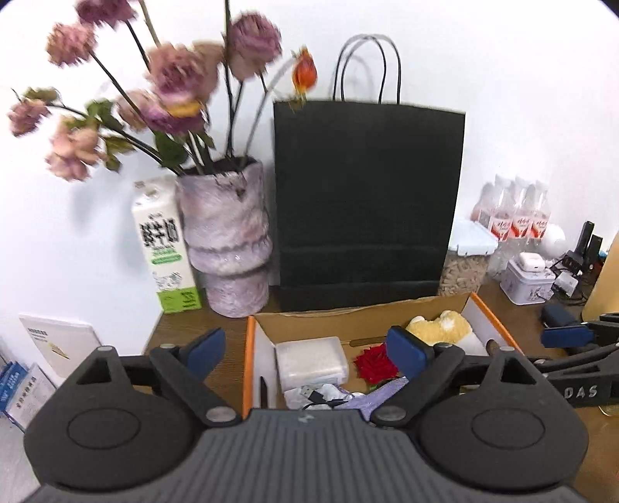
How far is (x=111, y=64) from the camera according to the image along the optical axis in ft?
1.069

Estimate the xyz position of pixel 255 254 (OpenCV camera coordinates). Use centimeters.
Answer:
(-7.4, -0.7, 40.6)

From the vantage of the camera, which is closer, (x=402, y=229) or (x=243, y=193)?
(x=243, y=193)

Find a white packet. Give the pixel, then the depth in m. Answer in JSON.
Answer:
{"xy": [311, 361], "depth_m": 0.335}

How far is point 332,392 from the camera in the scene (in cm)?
30.6

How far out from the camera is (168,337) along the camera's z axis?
0.416 meters

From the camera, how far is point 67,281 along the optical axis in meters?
0.556

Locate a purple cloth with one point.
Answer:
(381, 397)

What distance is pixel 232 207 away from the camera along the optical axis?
35.9cm

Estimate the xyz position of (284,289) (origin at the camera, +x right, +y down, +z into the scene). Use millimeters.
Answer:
(-35, 46, 433)

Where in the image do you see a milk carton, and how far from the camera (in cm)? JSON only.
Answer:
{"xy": [165, 247], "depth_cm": 41.0}

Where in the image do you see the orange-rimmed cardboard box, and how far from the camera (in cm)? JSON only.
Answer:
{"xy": [250, 348], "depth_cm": 31.3}

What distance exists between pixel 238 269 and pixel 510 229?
50.3 cm

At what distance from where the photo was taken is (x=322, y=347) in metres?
0.352

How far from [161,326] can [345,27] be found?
0.567 meters

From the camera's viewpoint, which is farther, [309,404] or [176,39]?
[176,39]

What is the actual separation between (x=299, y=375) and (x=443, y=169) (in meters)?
0.320

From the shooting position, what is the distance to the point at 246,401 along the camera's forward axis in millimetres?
252

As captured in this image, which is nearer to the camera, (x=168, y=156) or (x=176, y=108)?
(x=176, y=108)

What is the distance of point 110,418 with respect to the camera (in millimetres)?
48

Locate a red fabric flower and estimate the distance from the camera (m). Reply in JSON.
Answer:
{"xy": [375, 365], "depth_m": 0.339}

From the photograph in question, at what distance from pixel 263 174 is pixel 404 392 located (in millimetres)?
363
